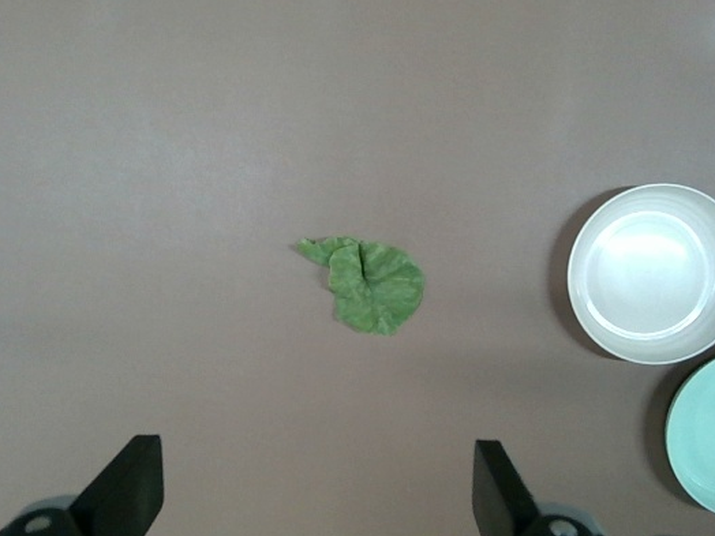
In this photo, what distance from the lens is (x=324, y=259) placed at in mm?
588

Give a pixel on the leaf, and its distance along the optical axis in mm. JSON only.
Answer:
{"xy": [366, 284], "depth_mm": 583}

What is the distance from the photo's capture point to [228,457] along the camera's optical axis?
60.6 centimetres

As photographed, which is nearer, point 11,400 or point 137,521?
point 137,521

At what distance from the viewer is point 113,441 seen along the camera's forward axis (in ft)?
1.98

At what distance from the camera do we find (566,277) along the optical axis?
1.961 feet

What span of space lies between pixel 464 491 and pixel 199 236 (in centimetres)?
42.2

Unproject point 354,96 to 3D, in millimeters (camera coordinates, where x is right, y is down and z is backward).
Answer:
(-4, -189, -580)

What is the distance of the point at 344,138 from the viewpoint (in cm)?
58.3

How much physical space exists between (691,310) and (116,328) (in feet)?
2.14

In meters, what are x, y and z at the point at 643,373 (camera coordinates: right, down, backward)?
(0.328, 0.121, -0.607)

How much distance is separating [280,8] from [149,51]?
0.495 feet

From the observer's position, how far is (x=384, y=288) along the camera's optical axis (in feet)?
1.92

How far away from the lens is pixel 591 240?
0.58 metres

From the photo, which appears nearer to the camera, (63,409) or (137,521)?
(137,521)

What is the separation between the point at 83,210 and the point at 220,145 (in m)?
0.17

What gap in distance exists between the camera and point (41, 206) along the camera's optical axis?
584 millimetres
